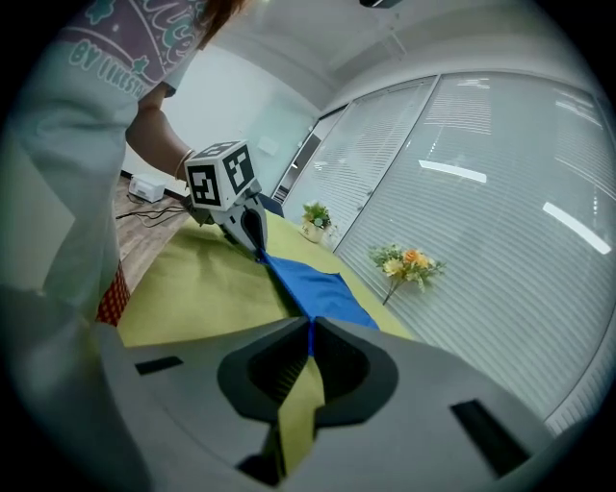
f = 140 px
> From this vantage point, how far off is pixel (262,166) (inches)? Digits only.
82.0
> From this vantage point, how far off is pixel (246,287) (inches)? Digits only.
8.1
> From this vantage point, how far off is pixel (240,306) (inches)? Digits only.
6.7
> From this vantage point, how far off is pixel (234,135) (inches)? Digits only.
67.8
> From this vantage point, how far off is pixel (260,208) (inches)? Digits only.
10.5
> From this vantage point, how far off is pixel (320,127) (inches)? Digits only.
77.6
